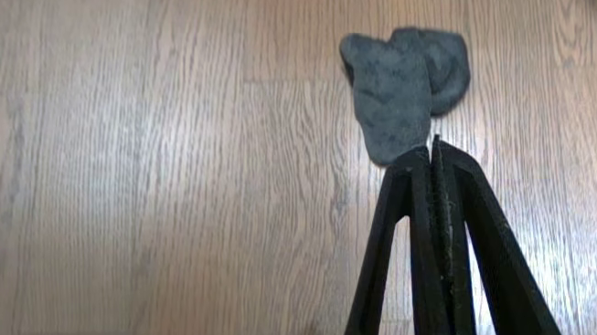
Input: What depth would a depth sensor at the camera report for point 58,129? No need to be exact.
Output: 78 cm.
Input: I need to know if point 313,102 is closer than 40 cm to the camera.
Output: No.
Input: Give me the range from the camera to point 227,330. No need to be exact.
Output: 67 cm.
Input: Range to point 354,30? No need to be exact.
Output: 75 cm.
Input: Estimate depth: point 53,288. No need to be exact.
Output: 73 cm.
Input: For the log: distance between point 53,288 and point 227,330? No need to be exact.
Output: 21 cm.
Input: How far from point 557,174 is point 591,299? No need to be exact.
Output: 15 cm.
